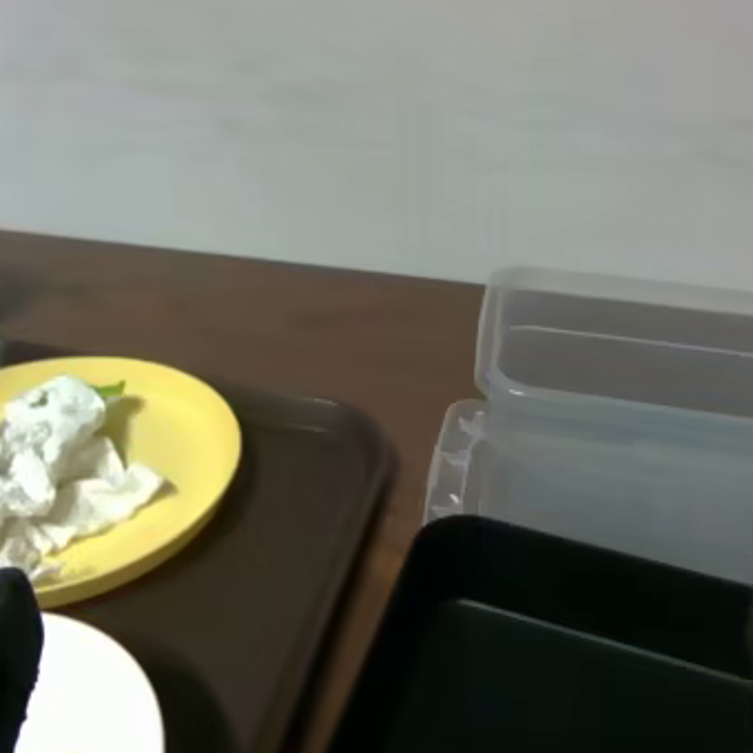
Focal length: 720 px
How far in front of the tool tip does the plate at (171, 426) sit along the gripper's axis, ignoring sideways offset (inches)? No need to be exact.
~11 in
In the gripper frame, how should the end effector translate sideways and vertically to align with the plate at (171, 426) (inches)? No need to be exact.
5 in left; 5 in down
